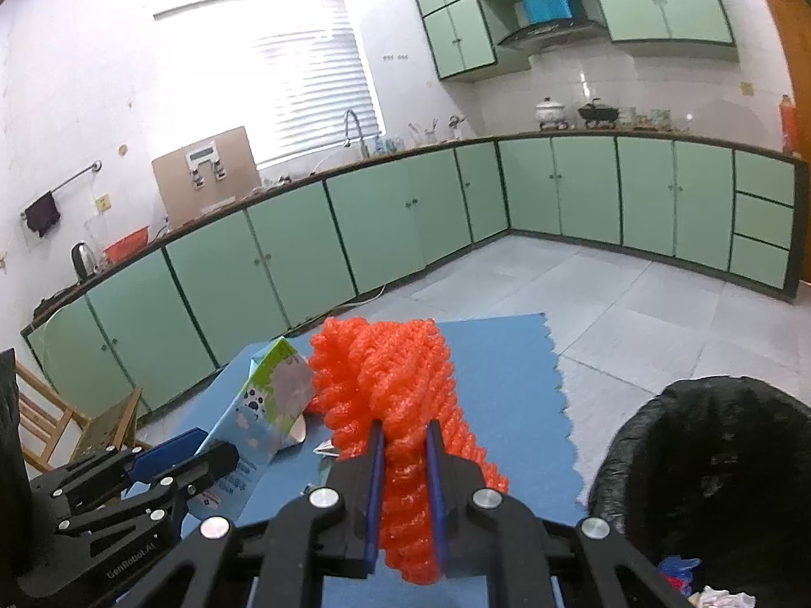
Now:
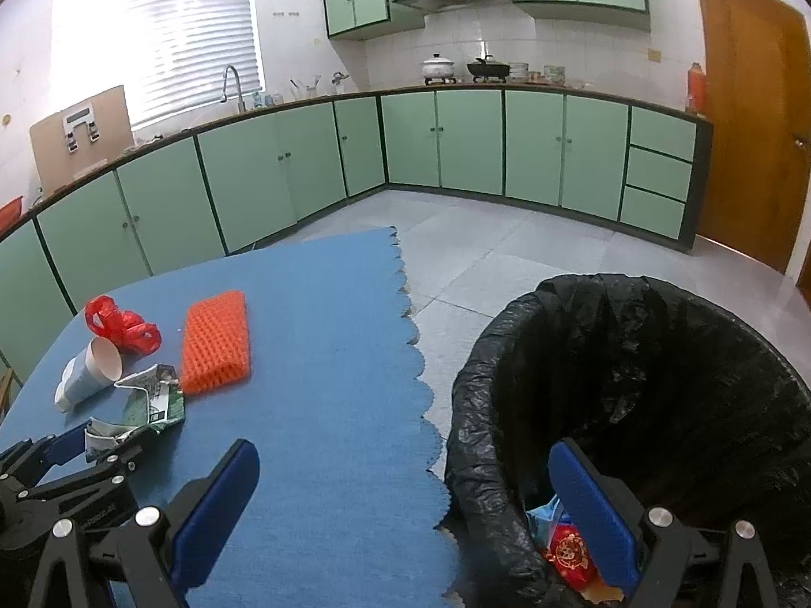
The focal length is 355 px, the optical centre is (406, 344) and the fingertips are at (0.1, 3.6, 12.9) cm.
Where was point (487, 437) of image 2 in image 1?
[621, 518]
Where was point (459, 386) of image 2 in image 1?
[603, 479]
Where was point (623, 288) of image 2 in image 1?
[727, 390]
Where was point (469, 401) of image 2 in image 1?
[610, 492]
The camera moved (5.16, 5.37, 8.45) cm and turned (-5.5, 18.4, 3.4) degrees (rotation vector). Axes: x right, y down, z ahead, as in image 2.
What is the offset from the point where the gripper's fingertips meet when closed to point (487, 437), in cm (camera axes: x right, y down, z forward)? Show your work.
Same point in image 1: (621, 518)
Lens distortion: too large to triangulate
Depth ≈ 17.6 cm
Right of the camera ≈ 4.2 cm
Down from the camera ≈ 4.8 cm
Offset = (right, down, depth) - fingertips = (4.2, 4.8, 17.6) - (0.1, 3.6, 12.9) = (4.1, 1.2, 4.7) cm
Between the fingers? no
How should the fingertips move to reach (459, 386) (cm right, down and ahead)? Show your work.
Same point in image 1: (603, 479)
Lens distortion: too large to triangulate
Depth ≈ 21.3 cm
Right of the camera = (x - centre x) × depth / focal length = (459 - 406) × 21.3 / 355 = 3.2 cm
Down from the camera = (y - centre y) × depth / focal length = (386 - 344) × 21.3 / 355 = 2.5 cm
Offset = (right, down, depth) - fingertips = (3.2, 2.5, 21.3) - (0.1, 3.6, 12.9) = (3.1, -1.1, 8.4) cm
Between the fingers? no
